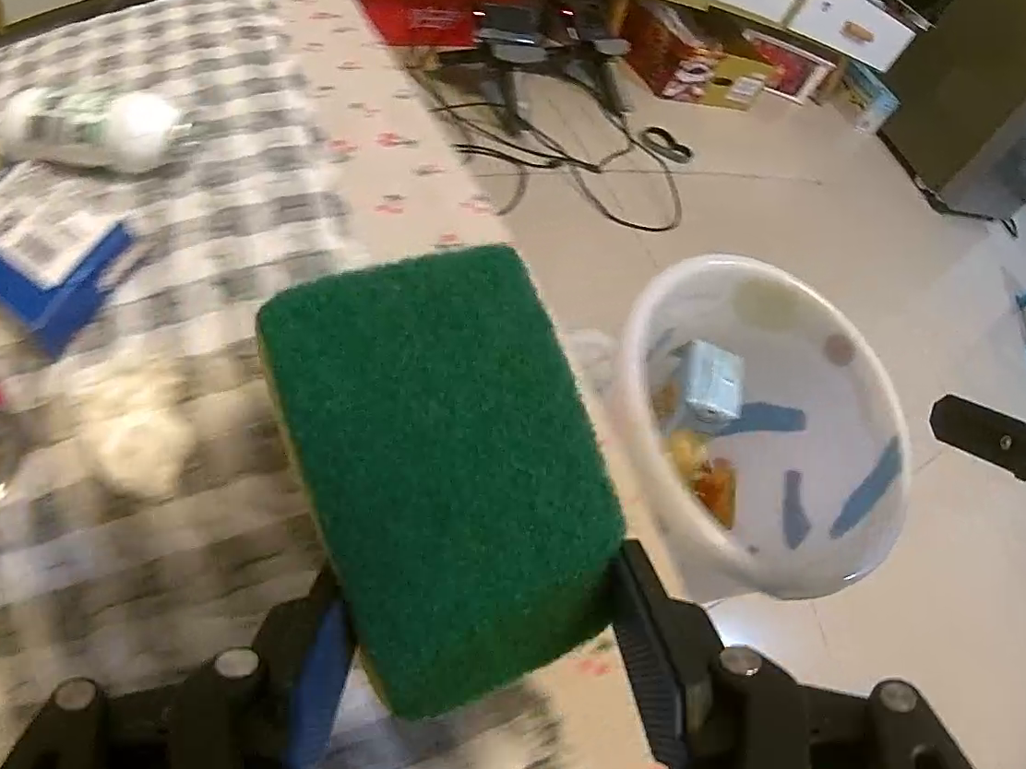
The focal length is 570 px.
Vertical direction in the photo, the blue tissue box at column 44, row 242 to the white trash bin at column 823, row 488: down.
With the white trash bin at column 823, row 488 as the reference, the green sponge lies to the left in the picture.
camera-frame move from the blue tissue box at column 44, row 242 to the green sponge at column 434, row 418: 154 mm to the right, 64 mm down and 54 mm back
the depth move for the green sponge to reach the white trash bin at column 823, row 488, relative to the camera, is farther
